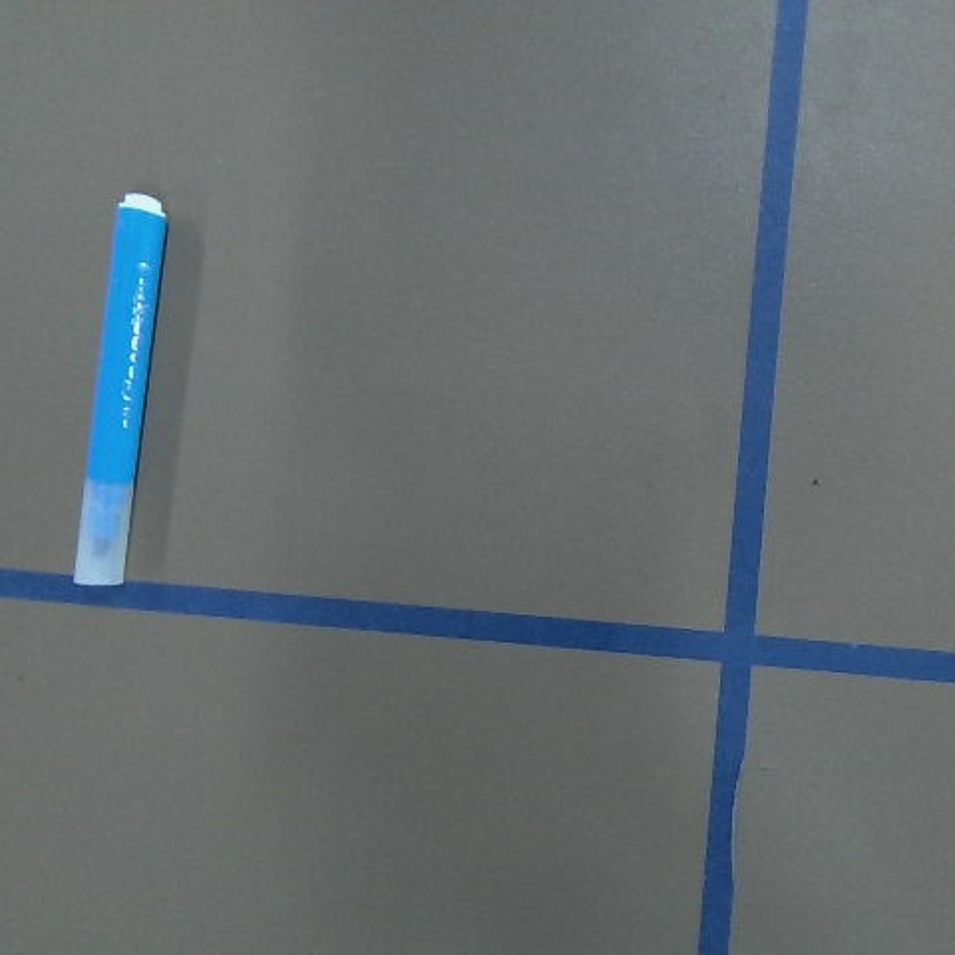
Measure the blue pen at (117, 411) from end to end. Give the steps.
Real span: about 13.3 cm
Edge pixels: (96, 583), (144, 196)
Span in the image = sqrt((144 - 96)^2 + (583 - 196)^2) = 390 px
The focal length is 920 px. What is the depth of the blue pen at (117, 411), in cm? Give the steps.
Depth = focal length * real span / span in the image = 920 * 13.3 / 390 = 31.4 cm
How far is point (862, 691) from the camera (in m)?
0.303
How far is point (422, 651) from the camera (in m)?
0.313
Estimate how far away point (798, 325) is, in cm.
30.7
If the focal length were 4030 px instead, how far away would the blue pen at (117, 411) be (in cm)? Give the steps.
Depth = focal length * real span / span in the image = 4030 * 13.3 / 390 = 137.4 cm
